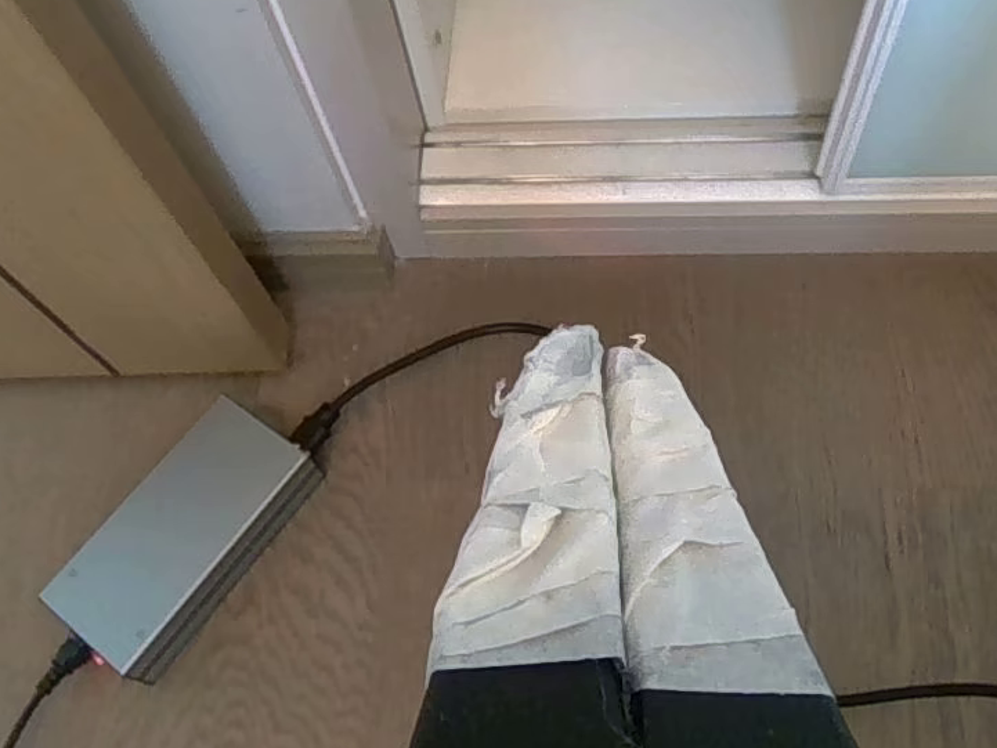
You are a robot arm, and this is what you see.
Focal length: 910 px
> In a list sorted by decreasing x-coordinate, would an object exactly at the image centre come before or after the grey power brick seen at 184,535?
Options: after | before
before
> If the image were rotated 180 degrees, which side would the grey power brick seen at 184,535 be on, left or right?
Options: left | right
right
